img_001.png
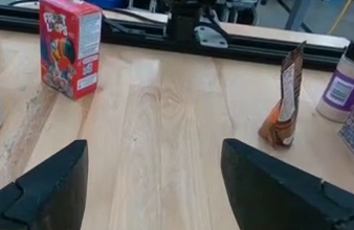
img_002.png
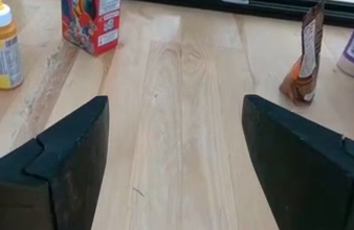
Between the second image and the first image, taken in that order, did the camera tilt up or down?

Up

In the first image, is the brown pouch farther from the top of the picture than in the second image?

Yes

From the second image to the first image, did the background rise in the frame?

No

